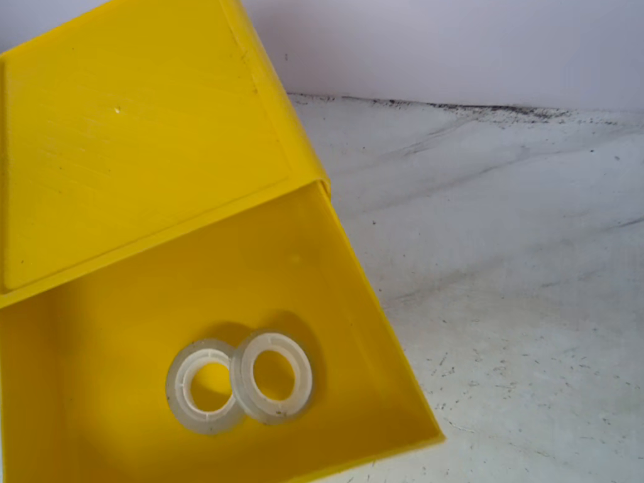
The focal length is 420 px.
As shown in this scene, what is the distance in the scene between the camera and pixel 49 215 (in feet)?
0.674

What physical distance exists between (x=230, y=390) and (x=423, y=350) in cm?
21.5

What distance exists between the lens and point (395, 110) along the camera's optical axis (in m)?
0.521

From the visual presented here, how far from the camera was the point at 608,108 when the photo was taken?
0.499 meters

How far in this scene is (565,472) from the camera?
1.154ft

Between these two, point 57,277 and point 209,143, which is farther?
point 209,143

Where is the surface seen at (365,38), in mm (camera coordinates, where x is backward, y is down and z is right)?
(-467, -189, 36)

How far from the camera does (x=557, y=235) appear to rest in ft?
1.449

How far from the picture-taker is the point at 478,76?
486mm

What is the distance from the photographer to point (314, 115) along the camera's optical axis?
0.527m

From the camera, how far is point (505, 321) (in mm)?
405

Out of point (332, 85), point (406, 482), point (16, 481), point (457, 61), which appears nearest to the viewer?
point (16, 481)

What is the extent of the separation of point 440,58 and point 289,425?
0.382 meters

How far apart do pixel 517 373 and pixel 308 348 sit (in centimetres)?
22.0

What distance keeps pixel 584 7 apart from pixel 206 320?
1.280 feet

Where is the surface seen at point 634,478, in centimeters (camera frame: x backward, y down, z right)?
(-35.0, 15.6, 20.8)

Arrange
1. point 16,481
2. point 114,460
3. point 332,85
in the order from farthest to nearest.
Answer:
point 332,85, point 114,460, point 16,481

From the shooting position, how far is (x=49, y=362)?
21.5 cm

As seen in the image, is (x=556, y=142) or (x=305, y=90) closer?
(x=556, y=142)

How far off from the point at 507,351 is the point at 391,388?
0.679ft

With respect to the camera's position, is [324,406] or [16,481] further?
[324,406]

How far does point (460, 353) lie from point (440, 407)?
47 millimetres

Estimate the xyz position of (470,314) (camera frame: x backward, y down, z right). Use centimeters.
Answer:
(-40.8, 6.1, 12.1)
